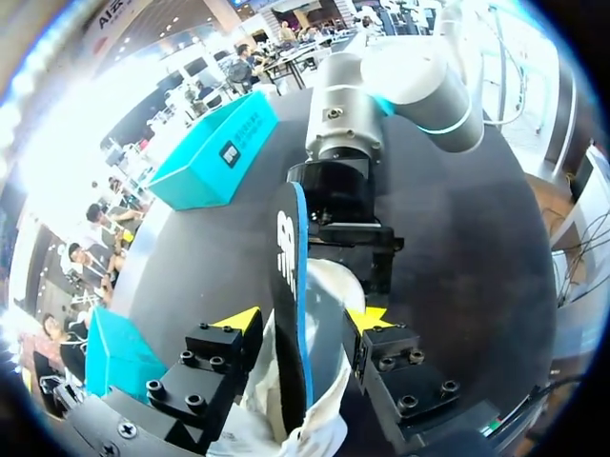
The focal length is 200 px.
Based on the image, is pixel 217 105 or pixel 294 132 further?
pixel 217 105

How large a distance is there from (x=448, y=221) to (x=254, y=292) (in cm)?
30.7

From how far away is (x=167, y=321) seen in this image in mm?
345

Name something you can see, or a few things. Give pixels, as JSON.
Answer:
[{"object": "insole", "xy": [291, 287]}]

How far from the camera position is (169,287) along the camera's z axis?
1.301 ft

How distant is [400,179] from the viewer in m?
0.30

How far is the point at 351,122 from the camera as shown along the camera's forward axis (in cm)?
18.5

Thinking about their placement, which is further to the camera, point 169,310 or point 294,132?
point 294,132

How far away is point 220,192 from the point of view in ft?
1.40

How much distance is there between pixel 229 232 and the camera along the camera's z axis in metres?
0.40

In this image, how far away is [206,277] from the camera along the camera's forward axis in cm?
36.0

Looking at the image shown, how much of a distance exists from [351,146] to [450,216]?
17.8cm

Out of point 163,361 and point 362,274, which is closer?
point 362,274

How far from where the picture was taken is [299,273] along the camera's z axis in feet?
0.34

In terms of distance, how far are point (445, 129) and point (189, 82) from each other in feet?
20.07

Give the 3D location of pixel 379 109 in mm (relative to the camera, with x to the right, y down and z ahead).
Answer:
(94, -153, 201)

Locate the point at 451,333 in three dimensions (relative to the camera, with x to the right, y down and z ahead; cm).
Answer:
(16.8, 11.5, 16.2)

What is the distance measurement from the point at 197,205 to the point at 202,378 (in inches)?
20.79
